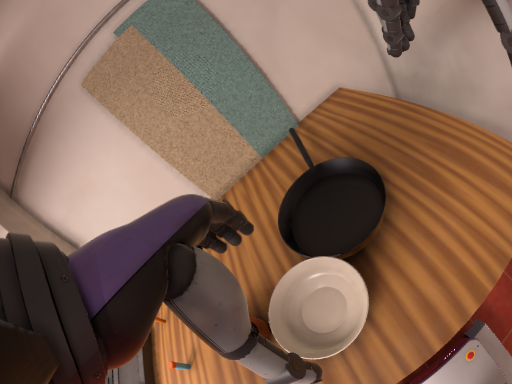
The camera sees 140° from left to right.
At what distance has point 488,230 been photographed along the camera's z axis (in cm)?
20.2

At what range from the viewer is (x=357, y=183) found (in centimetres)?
46.5

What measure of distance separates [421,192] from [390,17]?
33.8 cm

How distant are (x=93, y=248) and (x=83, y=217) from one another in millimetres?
911

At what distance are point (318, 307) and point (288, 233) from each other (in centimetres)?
19.3

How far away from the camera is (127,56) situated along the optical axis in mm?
478

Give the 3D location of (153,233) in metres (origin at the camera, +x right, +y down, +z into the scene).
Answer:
(-0.061, 0.025, 0.113)

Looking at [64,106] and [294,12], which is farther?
[294,12]

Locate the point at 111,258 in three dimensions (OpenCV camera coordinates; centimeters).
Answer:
(-6.8, 3.1, 7.8)

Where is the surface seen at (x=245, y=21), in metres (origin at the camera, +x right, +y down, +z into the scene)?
(-0.036, -0.588, 0.554)

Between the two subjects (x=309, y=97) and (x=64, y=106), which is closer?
(x=64, y=106)

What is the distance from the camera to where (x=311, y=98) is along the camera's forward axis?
0.776 m

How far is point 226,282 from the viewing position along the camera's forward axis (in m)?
0.126

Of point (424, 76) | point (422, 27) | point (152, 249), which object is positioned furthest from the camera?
point (424, 76)

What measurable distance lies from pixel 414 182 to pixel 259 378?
535 mm

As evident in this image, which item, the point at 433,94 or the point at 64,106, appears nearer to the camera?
the point at 64,106

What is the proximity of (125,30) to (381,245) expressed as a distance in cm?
90.4

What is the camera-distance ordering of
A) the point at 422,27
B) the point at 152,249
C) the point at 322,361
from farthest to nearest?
the point at 422,27 → the point at 322,361 → the point at 152,249

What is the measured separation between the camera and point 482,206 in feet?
0.749

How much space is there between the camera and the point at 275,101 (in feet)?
2.363

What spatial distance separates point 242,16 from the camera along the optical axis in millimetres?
541

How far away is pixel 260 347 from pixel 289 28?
87.7 centimetres

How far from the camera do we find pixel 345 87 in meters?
0.793
